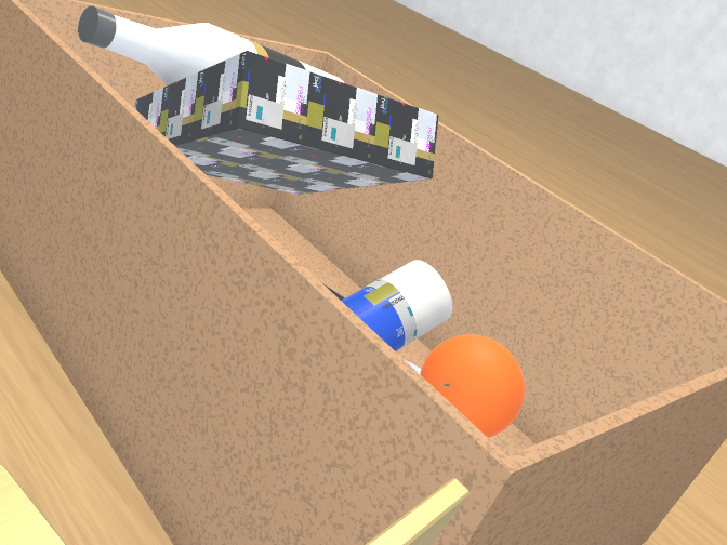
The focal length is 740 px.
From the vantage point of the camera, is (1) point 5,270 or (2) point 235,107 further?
(1) point 5,270

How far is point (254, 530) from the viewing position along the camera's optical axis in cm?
41.1

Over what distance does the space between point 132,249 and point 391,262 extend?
410 mm

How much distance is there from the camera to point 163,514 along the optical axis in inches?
18.83

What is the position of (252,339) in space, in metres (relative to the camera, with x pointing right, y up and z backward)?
(-0.061, -0.036, -0.403)

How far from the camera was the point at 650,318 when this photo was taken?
0.653 metres

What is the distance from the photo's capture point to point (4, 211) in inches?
25.04

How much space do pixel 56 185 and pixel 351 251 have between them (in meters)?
0.404

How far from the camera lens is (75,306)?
55.1 centimetres

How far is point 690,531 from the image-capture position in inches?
28.17

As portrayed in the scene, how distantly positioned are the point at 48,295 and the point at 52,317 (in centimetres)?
1.8

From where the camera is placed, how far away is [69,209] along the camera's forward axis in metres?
0.548

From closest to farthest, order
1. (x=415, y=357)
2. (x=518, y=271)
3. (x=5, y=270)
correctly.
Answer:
(x=5, y=270)
(x=518, y=271)
(x=415, y=357)

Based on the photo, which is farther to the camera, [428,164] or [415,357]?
[415,357]

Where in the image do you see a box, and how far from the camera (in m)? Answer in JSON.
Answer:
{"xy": [291, 128], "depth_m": 0.558}

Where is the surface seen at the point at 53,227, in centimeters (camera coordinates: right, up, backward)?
(-24.3, 3.5, -56.9)

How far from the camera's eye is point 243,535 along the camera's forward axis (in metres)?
0.419

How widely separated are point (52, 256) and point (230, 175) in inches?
8.37
